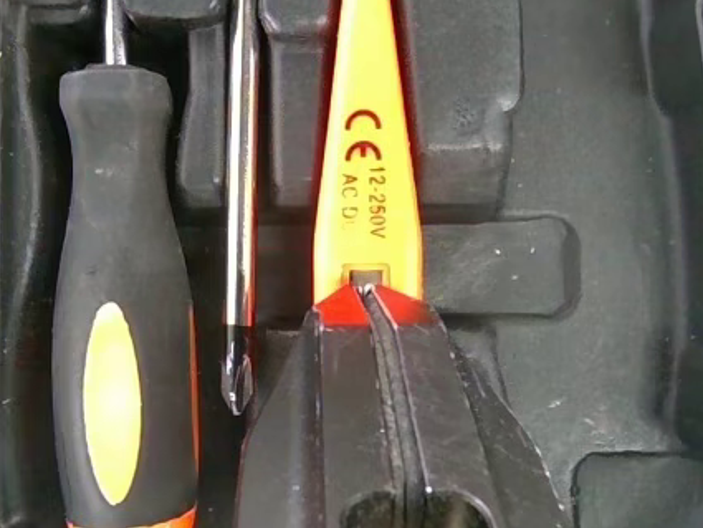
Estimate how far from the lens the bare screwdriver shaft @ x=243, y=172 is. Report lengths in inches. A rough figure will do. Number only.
4

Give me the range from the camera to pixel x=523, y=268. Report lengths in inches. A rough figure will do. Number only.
5

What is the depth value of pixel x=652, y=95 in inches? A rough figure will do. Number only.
5

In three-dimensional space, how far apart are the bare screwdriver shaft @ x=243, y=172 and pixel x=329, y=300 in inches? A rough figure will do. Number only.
1

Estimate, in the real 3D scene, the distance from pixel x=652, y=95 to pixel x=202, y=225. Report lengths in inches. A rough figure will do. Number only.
3

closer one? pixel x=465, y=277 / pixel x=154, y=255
pixel x=154, y=255

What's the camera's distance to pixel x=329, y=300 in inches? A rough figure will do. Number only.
4

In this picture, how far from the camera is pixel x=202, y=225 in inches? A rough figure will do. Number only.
4

